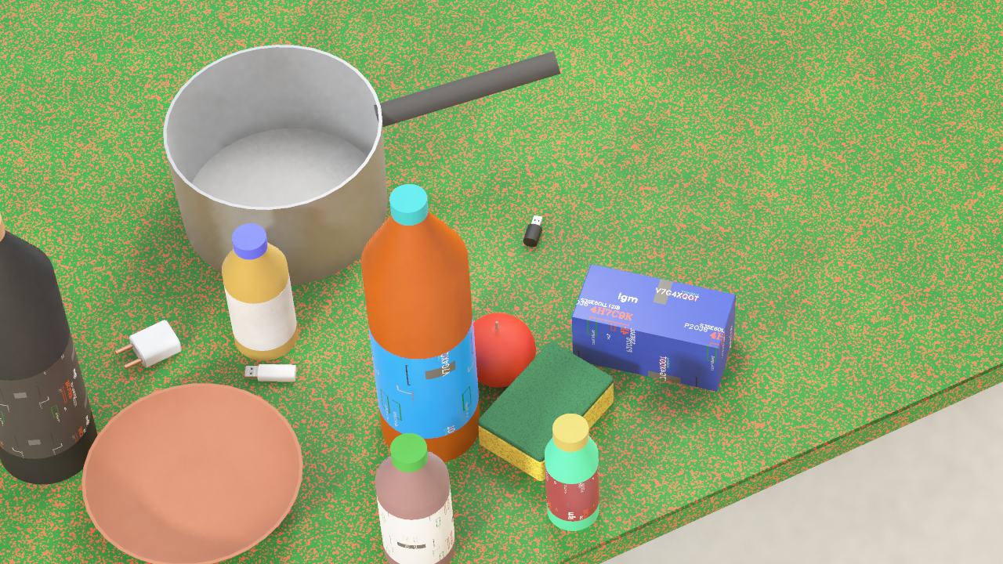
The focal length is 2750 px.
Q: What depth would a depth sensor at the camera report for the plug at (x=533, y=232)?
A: 8.4 ft
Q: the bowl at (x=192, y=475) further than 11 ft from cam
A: nope
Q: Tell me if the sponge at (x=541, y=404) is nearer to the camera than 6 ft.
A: nope
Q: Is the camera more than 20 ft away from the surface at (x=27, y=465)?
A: nope
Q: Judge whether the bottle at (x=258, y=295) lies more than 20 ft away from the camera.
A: nope
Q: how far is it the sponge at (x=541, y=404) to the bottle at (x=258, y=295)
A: 0.9 ft
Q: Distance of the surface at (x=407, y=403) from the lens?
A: 7.7 ft
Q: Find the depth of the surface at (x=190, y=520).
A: 7.8 ft
